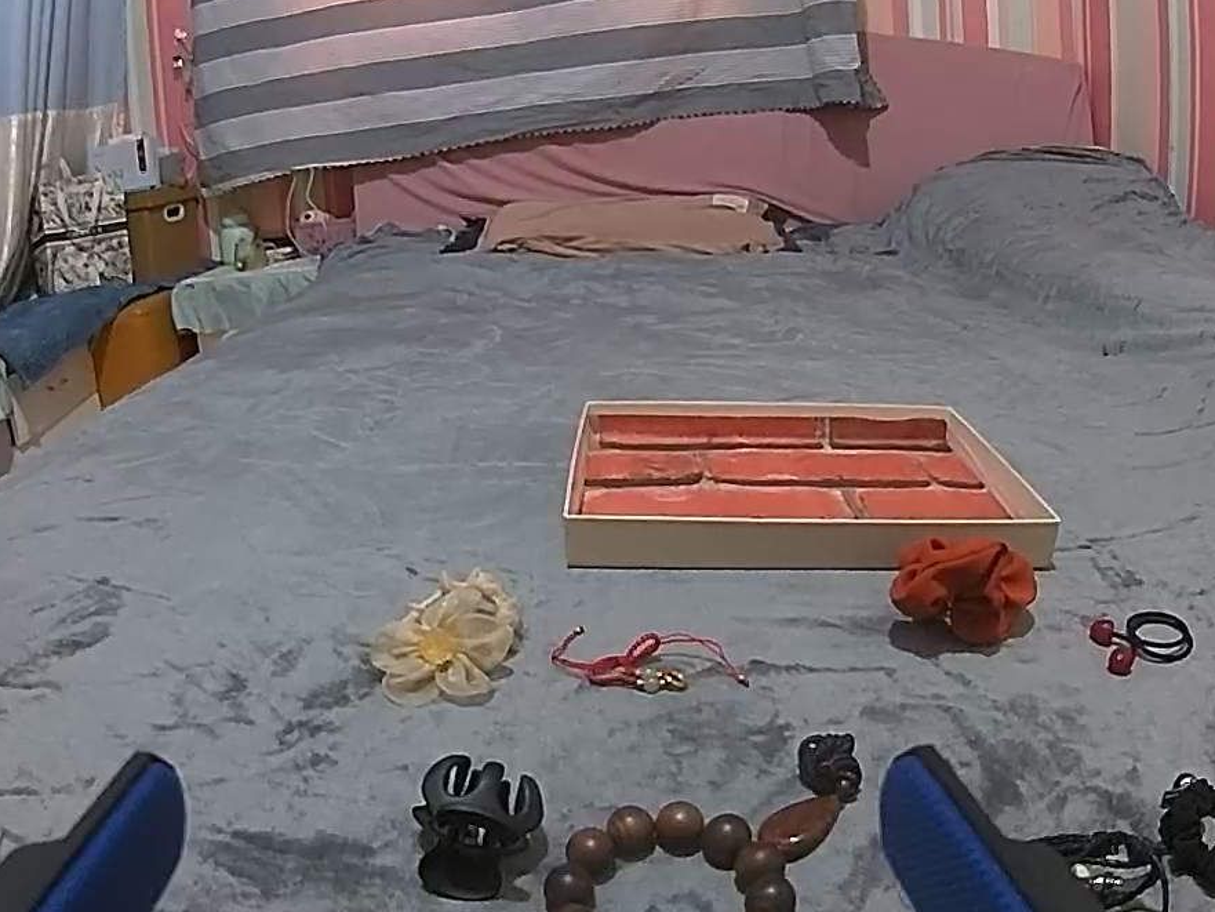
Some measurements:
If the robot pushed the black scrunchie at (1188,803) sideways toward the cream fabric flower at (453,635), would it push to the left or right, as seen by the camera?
left

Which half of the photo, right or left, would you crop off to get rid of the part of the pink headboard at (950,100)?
right

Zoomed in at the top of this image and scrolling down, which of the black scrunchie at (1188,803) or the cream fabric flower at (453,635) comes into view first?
the cream fabric flower

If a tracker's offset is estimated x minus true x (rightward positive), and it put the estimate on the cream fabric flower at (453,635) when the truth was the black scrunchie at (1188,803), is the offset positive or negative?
negative

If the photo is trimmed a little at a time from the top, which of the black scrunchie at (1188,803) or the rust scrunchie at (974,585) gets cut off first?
the rust scrunchie

